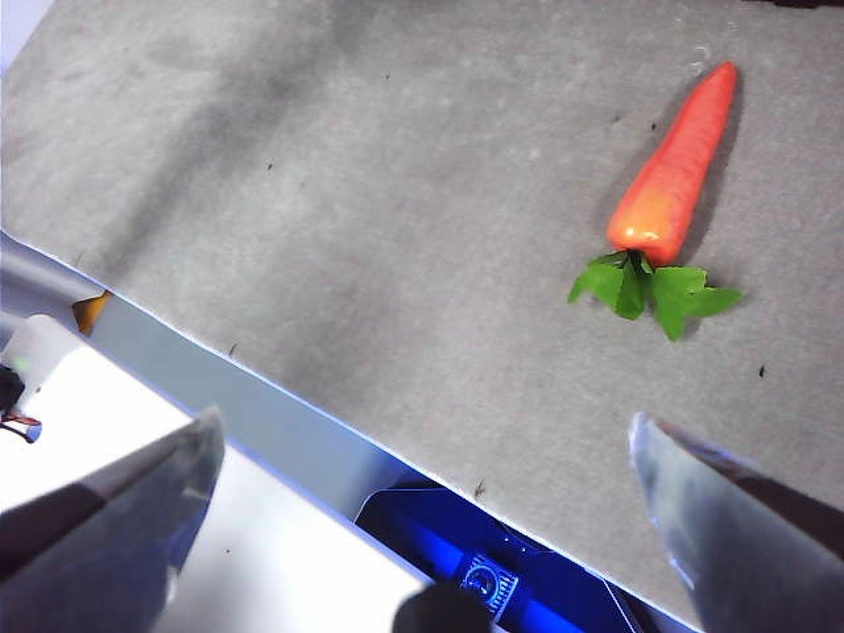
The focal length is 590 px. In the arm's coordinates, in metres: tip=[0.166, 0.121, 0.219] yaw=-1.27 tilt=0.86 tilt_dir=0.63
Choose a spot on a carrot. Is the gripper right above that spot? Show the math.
Carrot: pixel (673, 172)
Going straight down, the gripper lands at: (570, 521)
Gap right in the image ~ 0.078 m
Gap up in the image ~ 0.179 m
Image right, in the arm's axes = (cos(yaw), sin(yaw)) = (cos(-1.27), sin(-1.27)) = (0.296, -0.955)
Image up, in the arm's axes = (-sin(yaw), cos(yaw)) = (0.955, 0.296)
Move = gap right * image right + gap up * image up = 0.078 * (0.296, -0.955) + 0.179 * (0.955, 0.296) = (0.194, -0.022) m
Goal = tip + move = (0.166, 0.121) + (0.194, -0.022) = (0.360, 0.099) m
Distance to move = sqrt(0.194**2 + (-0.022)**2) = 0.195 m
Lined up (within 0.02 m)? 0.195 >= 0.02, so no
